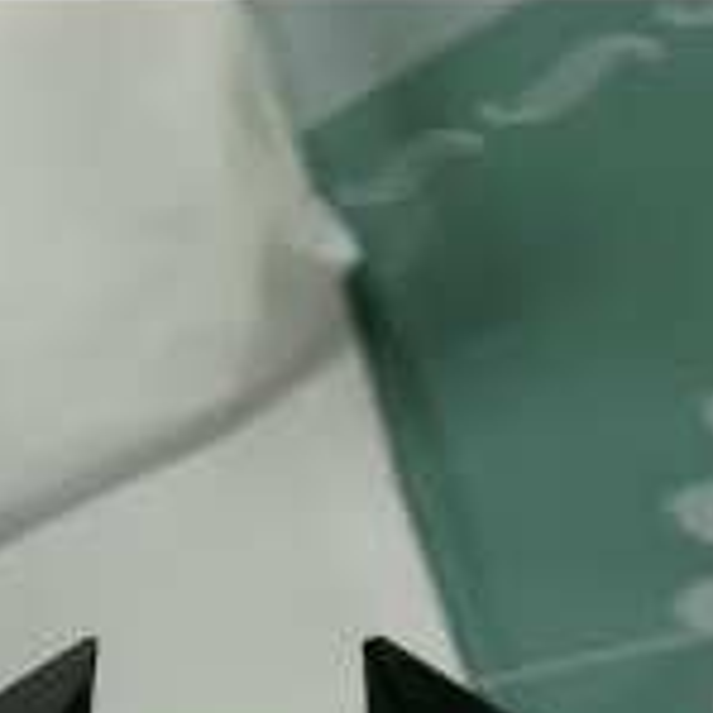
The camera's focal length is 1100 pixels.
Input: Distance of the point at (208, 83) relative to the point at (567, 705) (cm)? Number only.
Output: 16.8
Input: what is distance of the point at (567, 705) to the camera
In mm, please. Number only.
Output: 247
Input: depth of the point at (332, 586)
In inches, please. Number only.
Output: 10.7
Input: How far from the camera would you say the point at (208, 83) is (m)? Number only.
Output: 0.269
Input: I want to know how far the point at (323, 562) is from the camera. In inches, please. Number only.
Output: 10.7
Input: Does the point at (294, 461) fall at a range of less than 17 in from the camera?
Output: yes
